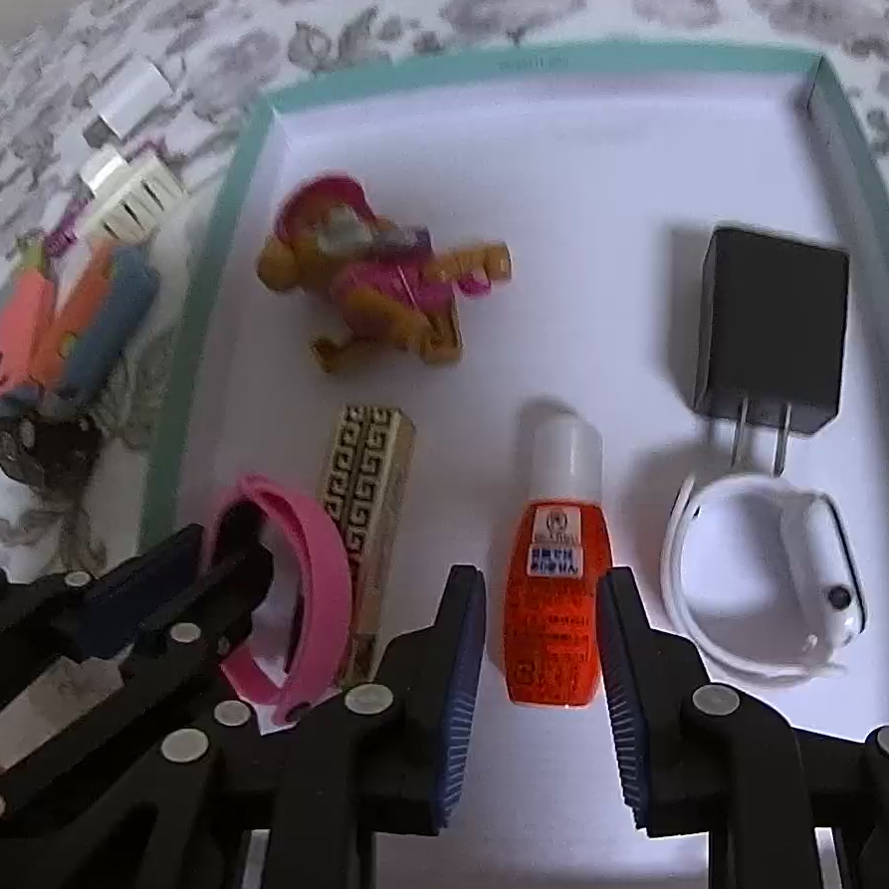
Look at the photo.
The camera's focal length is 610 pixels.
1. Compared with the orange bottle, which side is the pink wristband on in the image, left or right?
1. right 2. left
2. left
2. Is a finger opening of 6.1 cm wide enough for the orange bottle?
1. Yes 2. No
1. Yes
